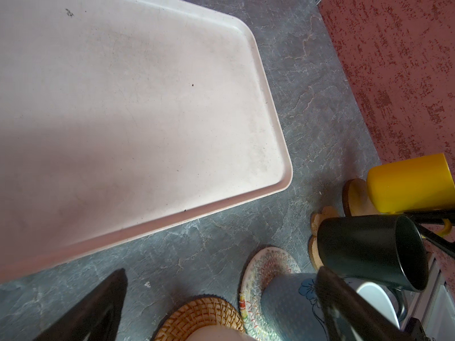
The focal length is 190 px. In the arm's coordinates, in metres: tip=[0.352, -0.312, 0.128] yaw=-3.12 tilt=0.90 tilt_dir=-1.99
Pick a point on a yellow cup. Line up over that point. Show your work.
Yellow cup: pixel (408, 185)
Going straight down, the gripper lands at: (163, 258)
Gap right in the picture ≈ 0.328 m
Gap up in the picture ≈ 0.085 m
Picture right, in the arm's axes = (cos(yaw), sin(yaw)) = (cos(-3.12), sin(-3.12)) = (-1.000, -0.022)
Picture up, in the arm's axes = (-sin(yaw), cos(yaw)) = (0.022, -1.000)
Move = gap right × picture right + gap up × picture up = 0.328 × (-1.000, -0.022) + 0.085 × (0.022, -1.000) = (-0.326, -0.092) m
Target = tip + move = (0.352, -0.312) + (-0.326, -0.092) = (0.026, -0.404) m
Distance to move = √((-0.326)² + (-0.092)²) = 0.339 m
Already lined up (within 0.02 m)? 0.339 ≥ 0.02, so no
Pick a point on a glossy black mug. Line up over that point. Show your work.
Glossy black mug: pixel (370, 247)
Going straight down, the gripper lands at: (163, 258)
Gap right in the picture ≈ 0.230 m
Gap up in the picture ≈ 0.006 m
Picture right, in the arm's axes = (cos(yaw), sin(yaw)) = (cos(-3.12), sin(-3.12)) = (-1.000, -0.022)
Picture up, in the arm's axes = (-sin(yaw), cos(yaw)) = (0.022, -1.000)
Move = gap right × picture right + gap up × picture up = 0.230 × (-1.000, -0.022) + 0.006 × (0.022, -1.000) = (-0.230, -0.011) m
Target = tip + move = (0.352, -0.312) + (-0.230, -0.011) = (0.122, -0.323) m
Distance to move = √((-0.230)² + (-0.011)²) = 0.230 m
Already lined up (within 0.02 m)? 0.230 ≥ 0.02, so no
